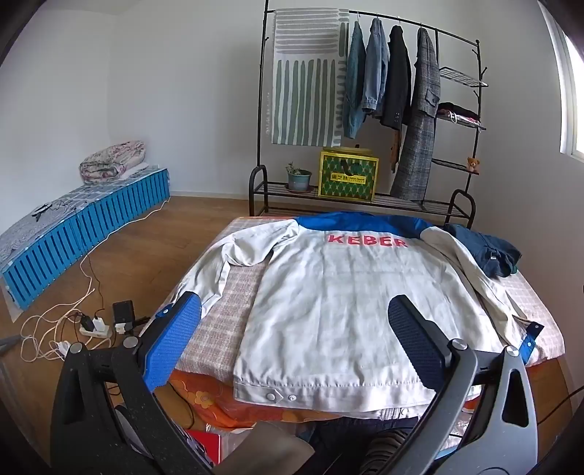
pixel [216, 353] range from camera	0.37 metres
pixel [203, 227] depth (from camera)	1.48 metres
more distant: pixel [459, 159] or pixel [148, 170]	Pixel [148, 170]
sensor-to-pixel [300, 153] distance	1.62 metres
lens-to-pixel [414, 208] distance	1.30 metres
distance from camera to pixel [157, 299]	0.85 metres
